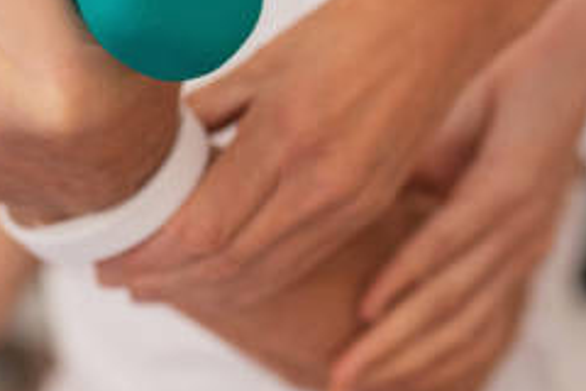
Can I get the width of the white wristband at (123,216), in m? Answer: 0.017 meters
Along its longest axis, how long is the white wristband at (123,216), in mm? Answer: 77 millimeters
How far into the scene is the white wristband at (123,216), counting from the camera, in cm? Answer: 66.6 centimeters
